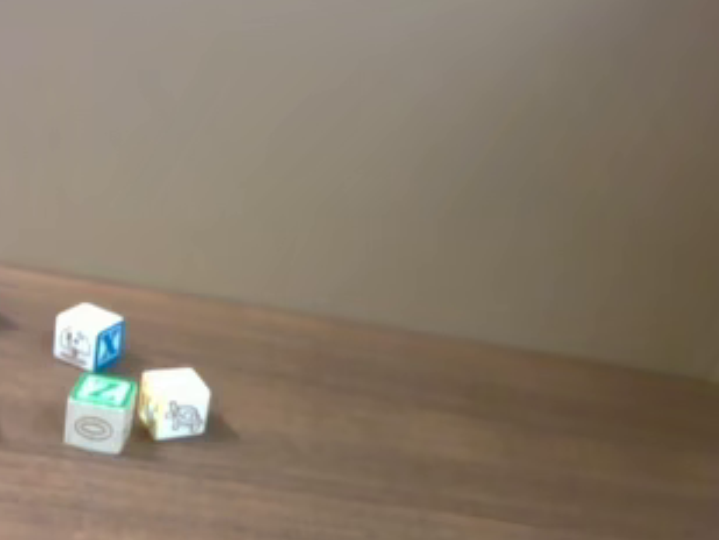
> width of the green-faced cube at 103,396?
3.4 cm
